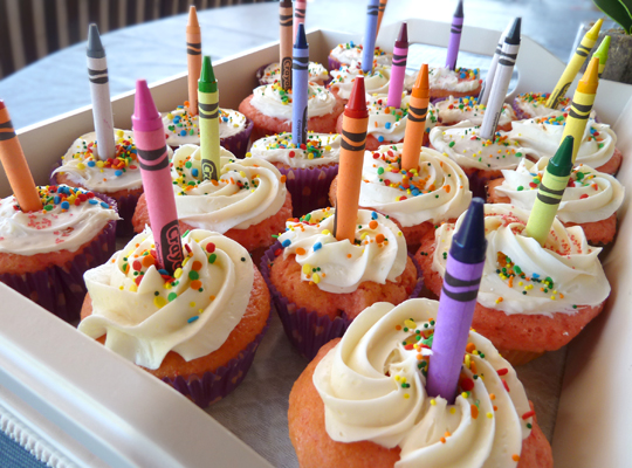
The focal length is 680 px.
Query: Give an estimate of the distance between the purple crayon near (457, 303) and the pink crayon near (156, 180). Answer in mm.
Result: The distance from the purple crayon near (457, 303) to the pink crayon near (156, 180) is 89 millimeters.
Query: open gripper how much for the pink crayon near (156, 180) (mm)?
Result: Measured across, the pink crayon near (156, 180) comes to 7 millimeters.
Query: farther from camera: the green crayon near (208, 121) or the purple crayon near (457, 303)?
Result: Checking the green crayon near (208, 121) against the purple crayon near (457, 303), the farther from the camera turns out to be the green crayon.
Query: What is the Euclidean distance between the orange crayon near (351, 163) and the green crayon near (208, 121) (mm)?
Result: The distance separating the orange crayon near (351, 163) and the green crayon near (208, 121) is roughly 60 millimeters.
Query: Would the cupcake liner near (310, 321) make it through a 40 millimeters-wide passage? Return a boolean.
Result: False
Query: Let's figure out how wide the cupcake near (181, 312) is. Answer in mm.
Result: A gripper closing on the cupcake near (181, 312) needs an opening of about 57 millimeters.
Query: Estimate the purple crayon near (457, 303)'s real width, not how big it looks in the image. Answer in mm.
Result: Edge to edge, the purple crayon near (457, 303) spans 9 millimeters.
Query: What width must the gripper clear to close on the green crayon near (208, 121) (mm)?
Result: The width across the green crayon near (208, 121) works out to 7 millimeters.
